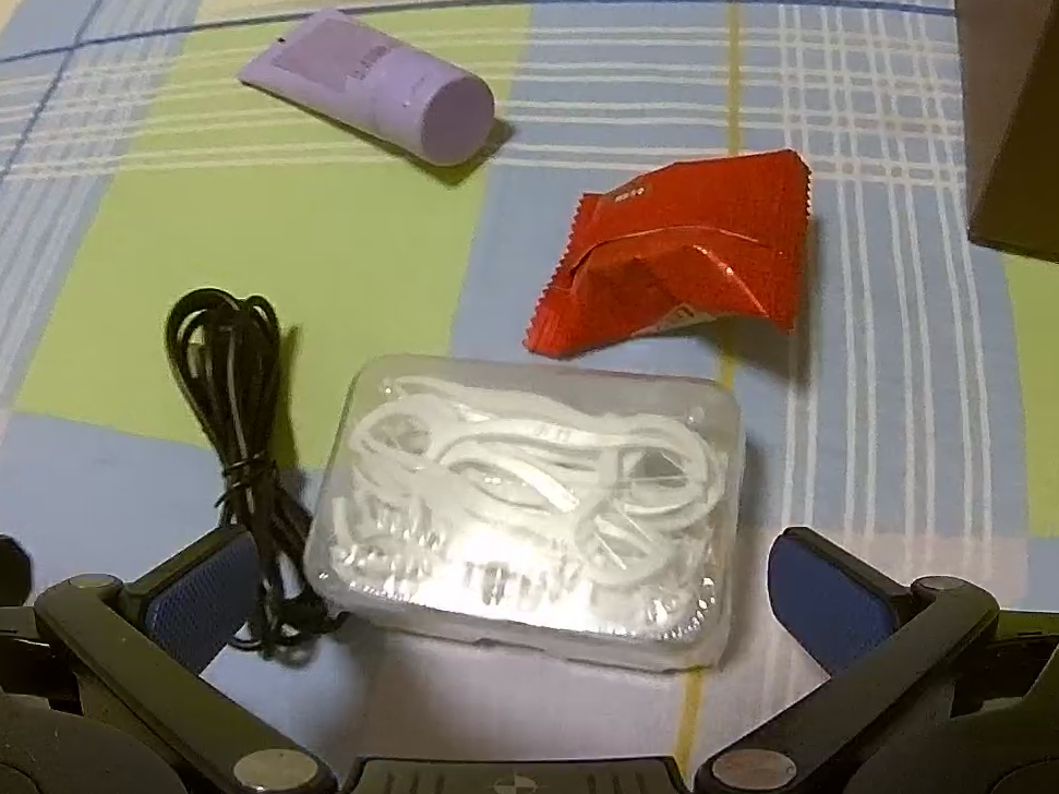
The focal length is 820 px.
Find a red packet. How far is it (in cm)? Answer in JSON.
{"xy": [694, 241], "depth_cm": 17.2}
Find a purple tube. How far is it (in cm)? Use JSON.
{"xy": [343, 69], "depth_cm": 24.3}
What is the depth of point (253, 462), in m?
0.193
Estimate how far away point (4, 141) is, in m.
0.308
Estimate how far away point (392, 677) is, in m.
0.175
